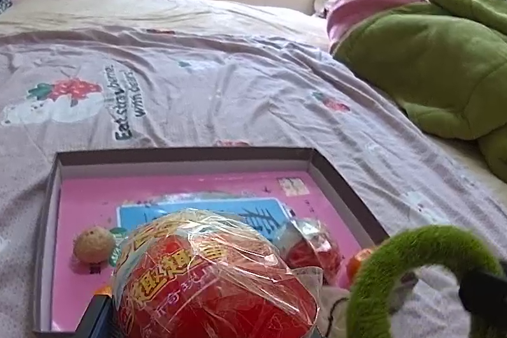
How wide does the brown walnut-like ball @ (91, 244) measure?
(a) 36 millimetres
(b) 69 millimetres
a
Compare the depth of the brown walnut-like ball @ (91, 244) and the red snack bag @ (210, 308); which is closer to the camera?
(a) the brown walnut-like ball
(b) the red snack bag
b
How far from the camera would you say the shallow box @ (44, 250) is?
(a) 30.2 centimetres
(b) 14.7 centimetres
a
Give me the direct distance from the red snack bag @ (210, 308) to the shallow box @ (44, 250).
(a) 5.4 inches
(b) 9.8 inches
b
